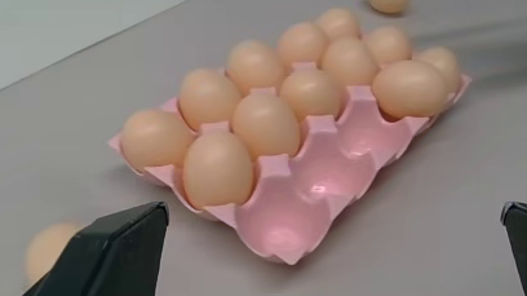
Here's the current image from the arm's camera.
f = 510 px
[request] Estimate the egg @ <217, 173>'s real width, not how big it looks in the image.
[reply] About 36 mm, judging by the image.
[request] What's the distance to the egg @ <217, 173> from the camera position?
[reply] The depth is 255 mm.
